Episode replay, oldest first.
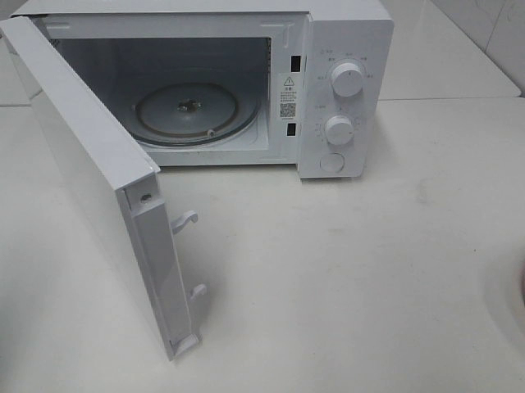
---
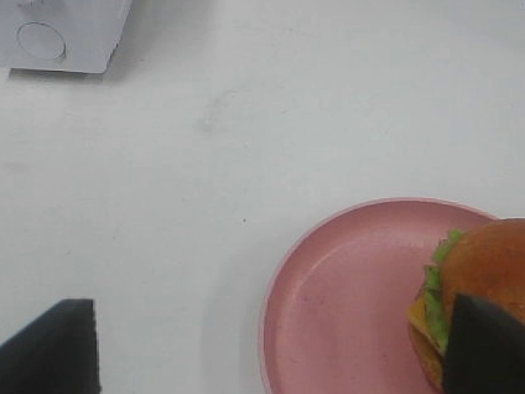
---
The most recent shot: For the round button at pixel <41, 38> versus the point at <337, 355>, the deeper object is the round button at pixel <41, 38>.
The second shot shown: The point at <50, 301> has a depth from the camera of 39.3 cm.
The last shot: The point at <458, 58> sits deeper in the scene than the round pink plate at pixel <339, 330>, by 19.3 cm.
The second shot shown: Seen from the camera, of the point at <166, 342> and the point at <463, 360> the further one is the point at <166, 342>.
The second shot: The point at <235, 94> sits 52.6 cm from the camera.
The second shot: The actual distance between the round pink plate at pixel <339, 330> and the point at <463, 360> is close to 27.1 cm.
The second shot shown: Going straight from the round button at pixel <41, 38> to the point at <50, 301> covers 21.5 cm.
